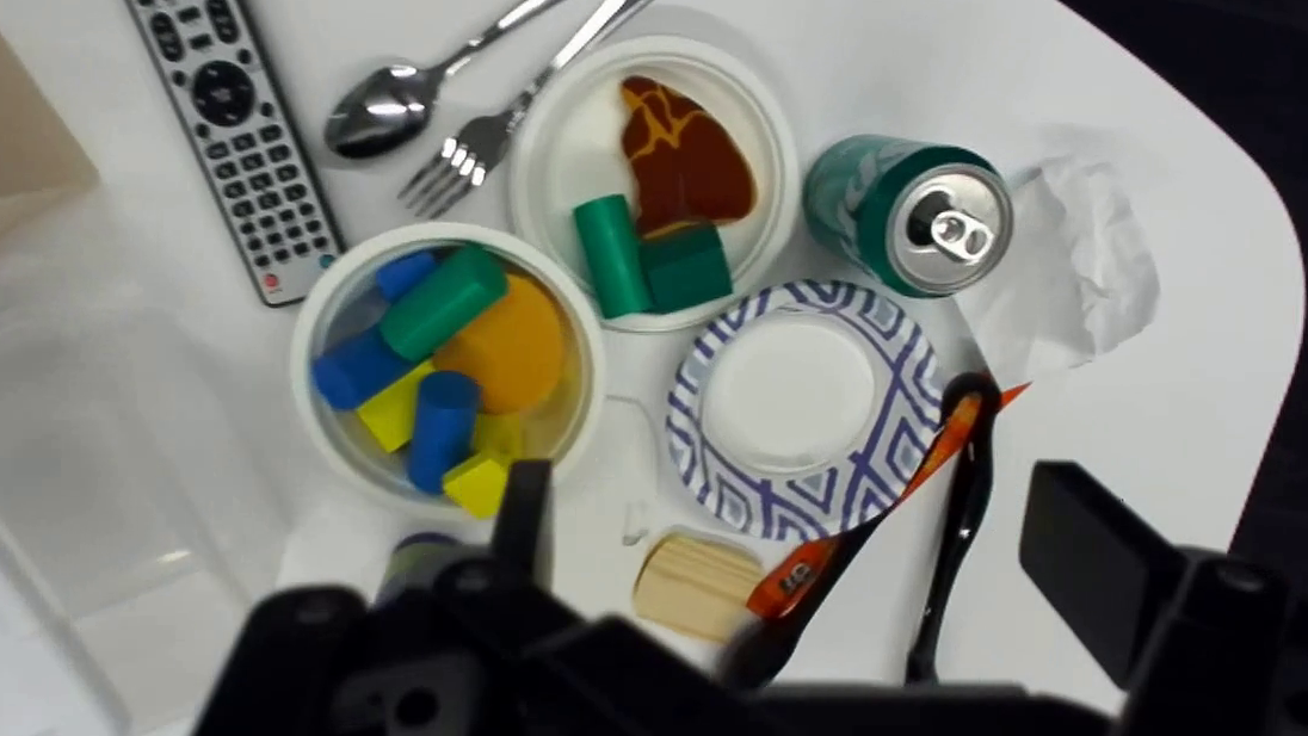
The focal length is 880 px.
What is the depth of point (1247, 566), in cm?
11.8
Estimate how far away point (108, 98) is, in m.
0.437
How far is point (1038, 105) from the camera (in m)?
0.468
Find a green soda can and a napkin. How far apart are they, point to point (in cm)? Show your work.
Green soda can: at (908, 202), depth ≈ 35.7 cm
Napkin: at (1062, 303), depth ≈ 46.7 cm
Offset in the image plane ≈ 12.2 cm
Depth offset = 46.7 − 35.7 = 11.0 cm
Total distance = √(offset in the image plane² + depth offset²) = √(12.2² + 11.0²) = 16.4 cm
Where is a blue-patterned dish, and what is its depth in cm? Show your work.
Position in the image: (808, 387)
Edge pixels: (694, 344), (913, 473)
Span in the image = √((913 − 694)² + (473 − 344)²) = 254 px
Actual span ≈ 14.4 cm
Distance from the camera = focal length × actual span ÷ span in the image = 880 × 14.4 ÷ 254 = 49.9 cm
